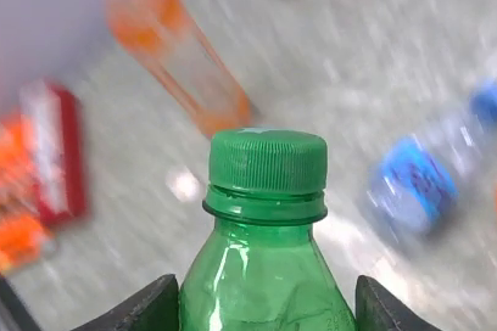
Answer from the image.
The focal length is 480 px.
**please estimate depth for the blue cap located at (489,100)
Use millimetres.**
It's roughly 417 millimetres from the lens.

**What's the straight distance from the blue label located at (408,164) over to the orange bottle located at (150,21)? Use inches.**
roughly 9.3 inches

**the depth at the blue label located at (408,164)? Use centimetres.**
The depth is 38.3 centimetres.

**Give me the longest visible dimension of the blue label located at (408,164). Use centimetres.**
My estimate is 6.7 centimetres.

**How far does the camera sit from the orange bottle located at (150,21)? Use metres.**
The depth is 0.382 metres.

